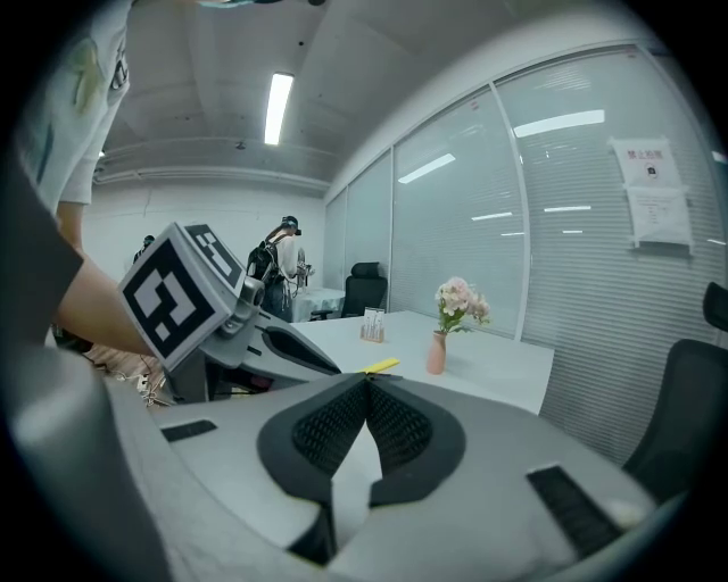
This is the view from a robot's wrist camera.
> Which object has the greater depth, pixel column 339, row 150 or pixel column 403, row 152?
pixel column 339, row 150
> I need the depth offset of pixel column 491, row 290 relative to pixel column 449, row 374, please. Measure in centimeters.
36
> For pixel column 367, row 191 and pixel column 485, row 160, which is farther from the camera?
pixel column 367, row 191
